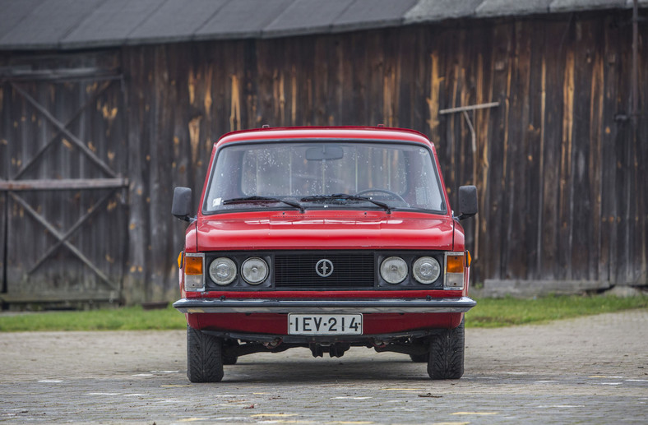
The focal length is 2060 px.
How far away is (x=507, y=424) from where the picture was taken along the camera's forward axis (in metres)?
10.3

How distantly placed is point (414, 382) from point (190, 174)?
2025 cm

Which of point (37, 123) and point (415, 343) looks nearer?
point (415, 343)

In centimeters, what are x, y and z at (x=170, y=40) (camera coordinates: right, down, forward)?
(-251, -281, 3375)

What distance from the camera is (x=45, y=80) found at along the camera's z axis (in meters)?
36.2

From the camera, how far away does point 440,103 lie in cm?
3244

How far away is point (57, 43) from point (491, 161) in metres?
8.03

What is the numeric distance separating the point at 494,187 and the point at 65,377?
1550 cm

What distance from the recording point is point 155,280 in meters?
35.4

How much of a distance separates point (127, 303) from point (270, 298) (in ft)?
71.1

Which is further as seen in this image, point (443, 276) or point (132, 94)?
point (132, 94)

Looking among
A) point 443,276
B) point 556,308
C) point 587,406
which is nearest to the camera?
point 587,406

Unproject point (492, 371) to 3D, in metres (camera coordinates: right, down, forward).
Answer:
(1.37, 1.30, 16.83)

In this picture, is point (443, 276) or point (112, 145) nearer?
point (443, 276)

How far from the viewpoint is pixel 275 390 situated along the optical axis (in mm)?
14094

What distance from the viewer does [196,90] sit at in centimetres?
3478

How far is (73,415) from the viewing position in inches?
469

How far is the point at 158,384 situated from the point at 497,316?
12309 mm

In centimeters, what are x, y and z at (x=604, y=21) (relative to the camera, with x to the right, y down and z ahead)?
(414, -282, 3047)

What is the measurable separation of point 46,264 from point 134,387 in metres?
21.5

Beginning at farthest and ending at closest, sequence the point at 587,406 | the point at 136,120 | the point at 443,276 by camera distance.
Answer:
the point at 136,120, the point at 443,276, the point at 587,406

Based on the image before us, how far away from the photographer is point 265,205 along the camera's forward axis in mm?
15828

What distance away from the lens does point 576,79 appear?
1214 inches
